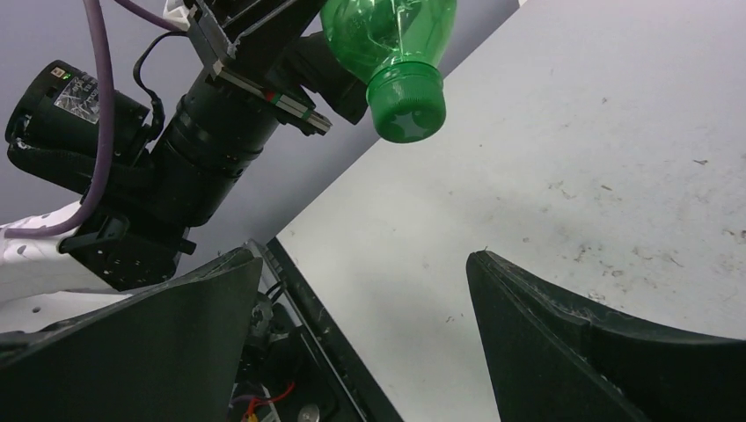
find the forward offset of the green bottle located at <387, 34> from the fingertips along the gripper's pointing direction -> The green bottle located at <387, 34> is 2.9 inches ahead.
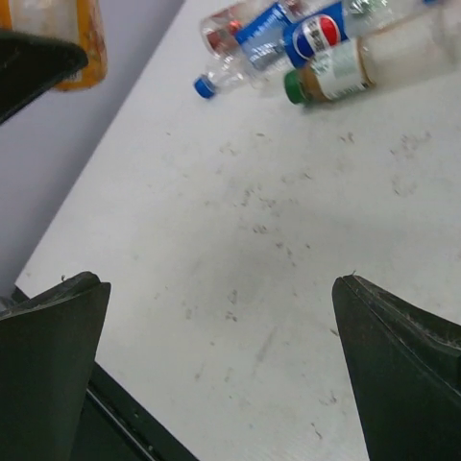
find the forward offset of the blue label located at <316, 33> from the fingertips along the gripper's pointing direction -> The blue label located at <316, 33> is 15.7 inches ahead.
